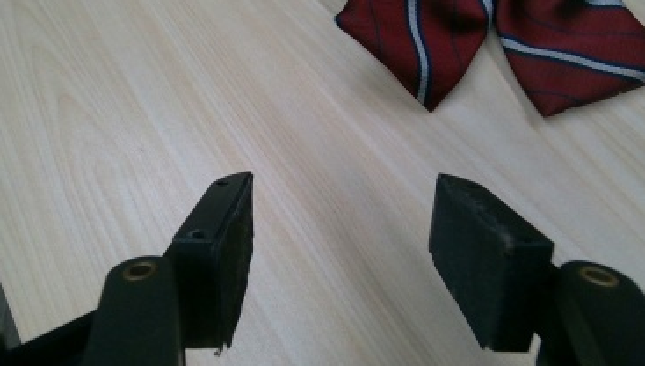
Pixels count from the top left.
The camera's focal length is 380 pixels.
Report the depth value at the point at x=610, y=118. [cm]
Approx. 17.0 centimetres
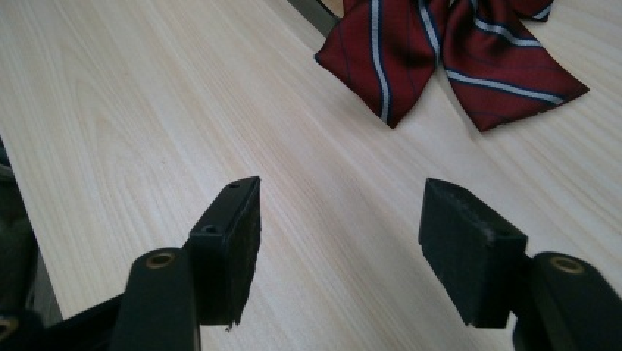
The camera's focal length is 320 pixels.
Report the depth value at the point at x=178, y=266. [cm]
Approx. 6.6 centimetres
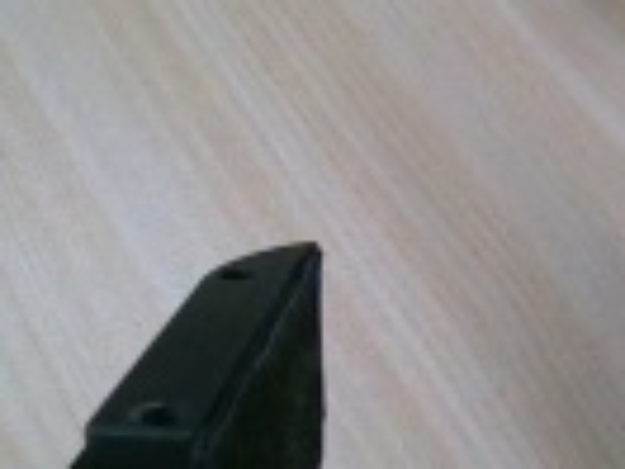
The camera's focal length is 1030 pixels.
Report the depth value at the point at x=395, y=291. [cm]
Approx. 17.7 centimetres
